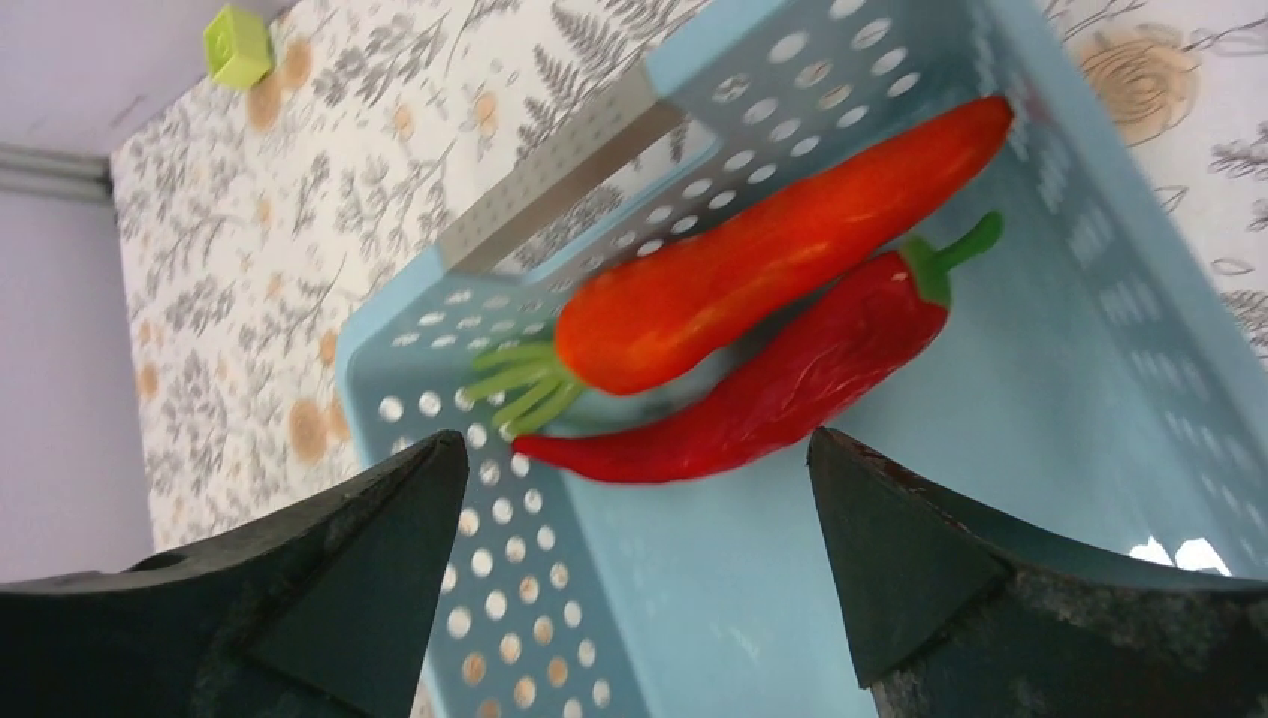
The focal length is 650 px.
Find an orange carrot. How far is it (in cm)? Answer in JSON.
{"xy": [778, 246], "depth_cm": 17.3}
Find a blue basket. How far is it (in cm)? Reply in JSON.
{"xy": [1077, 434], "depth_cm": 17.2}
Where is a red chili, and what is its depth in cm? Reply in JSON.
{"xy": [763, 389], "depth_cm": 18.8}
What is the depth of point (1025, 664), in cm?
6.6
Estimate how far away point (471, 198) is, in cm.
29.5
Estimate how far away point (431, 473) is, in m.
0.12
